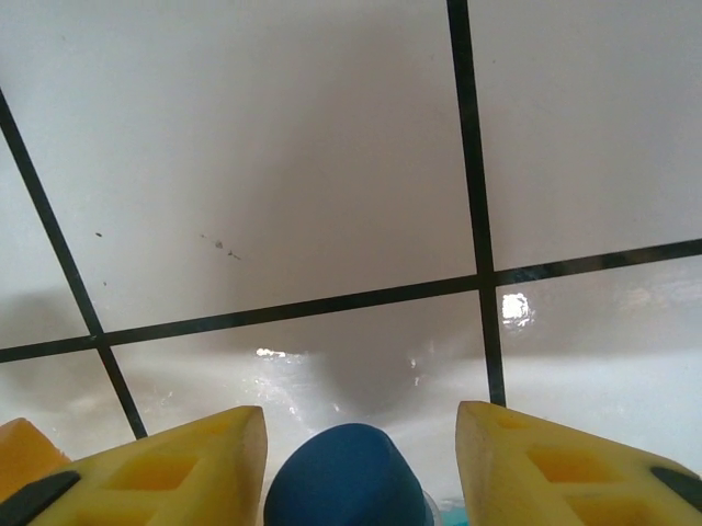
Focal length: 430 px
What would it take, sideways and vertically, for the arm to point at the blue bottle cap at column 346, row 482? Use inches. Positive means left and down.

[+0.1, +0.1]

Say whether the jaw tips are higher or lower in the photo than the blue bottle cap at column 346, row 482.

higher

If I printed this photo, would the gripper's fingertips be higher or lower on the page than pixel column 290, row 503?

higher

